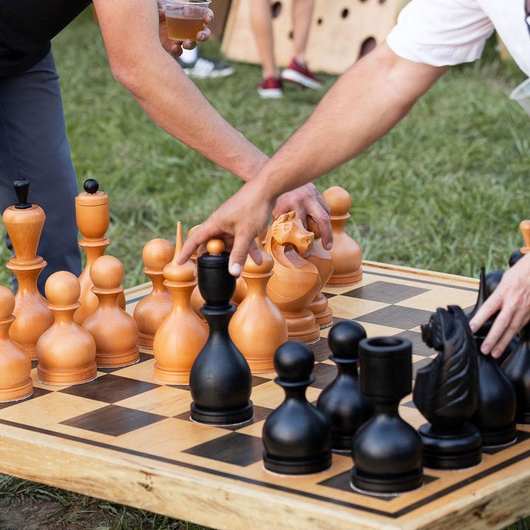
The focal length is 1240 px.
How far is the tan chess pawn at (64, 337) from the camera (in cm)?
260.9
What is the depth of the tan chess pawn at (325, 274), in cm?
294.5
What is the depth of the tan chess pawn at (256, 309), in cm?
266.8
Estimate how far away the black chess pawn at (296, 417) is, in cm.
210.2
